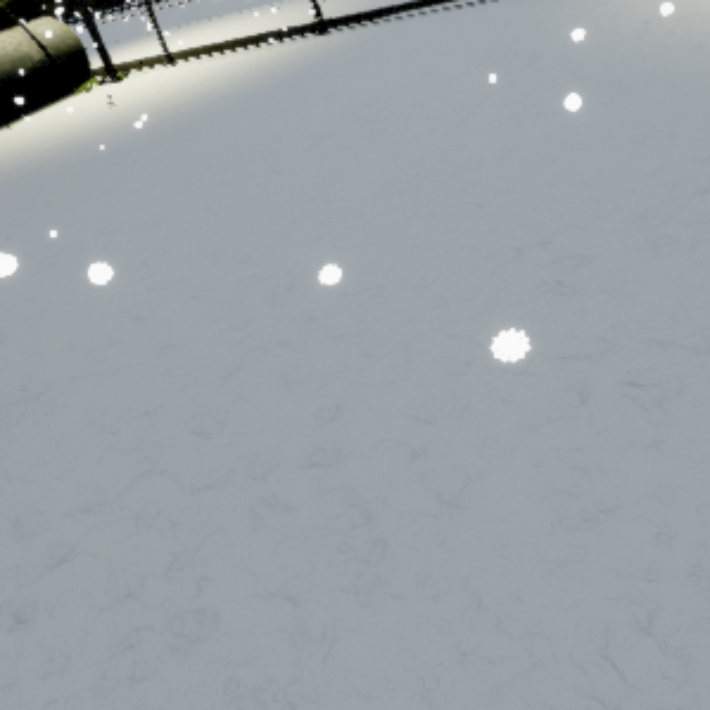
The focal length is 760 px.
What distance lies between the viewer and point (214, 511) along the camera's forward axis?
4387 millimetres

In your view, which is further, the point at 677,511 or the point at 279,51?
the point at 279,51

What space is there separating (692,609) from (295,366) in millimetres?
3075

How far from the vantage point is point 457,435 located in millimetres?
4257

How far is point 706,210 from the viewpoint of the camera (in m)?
5.40

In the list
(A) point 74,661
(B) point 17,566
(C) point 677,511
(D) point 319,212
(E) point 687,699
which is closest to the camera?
(E) point 687,699

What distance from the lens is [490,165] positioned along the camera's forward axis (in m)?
7.42

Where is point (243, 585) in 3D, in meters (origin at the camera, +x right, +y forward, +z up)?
(-0.52, 3.88, -1.08)

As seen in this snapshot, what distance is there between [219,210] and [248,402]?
4134 mm

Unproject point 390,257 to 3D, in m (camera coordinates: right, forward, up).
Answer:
(0.32, 6.36, 0.85)

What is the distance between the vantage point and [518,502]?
3.73 metres

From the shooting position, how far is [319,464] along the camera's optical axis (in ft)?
14.6

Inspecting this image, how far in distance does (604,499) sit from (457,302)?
2.19m

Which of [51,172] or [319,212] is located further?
[51,172]

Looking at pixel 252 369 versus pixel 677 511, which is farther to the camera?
pixel 252 369

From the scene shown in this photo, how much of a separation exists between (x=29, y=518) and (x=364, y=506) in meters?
2.18

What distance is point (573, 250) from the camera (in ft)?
18.2

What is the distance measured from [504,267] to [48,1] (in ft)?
187

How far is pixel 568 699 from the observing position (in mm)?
2898

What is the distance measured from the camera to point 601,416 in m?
4.02

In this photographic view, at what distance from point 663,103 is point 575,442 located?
511cm

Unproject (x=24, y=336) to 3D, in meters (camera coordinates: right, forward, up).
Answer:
(-3.02, 7.29, 0.23)

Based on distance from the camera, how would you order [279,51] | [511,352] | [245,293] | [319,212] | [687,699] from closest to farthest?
1. [511,352]
2. [687,699]
3. [245,293]
4. [319,212]
5. [279,51]
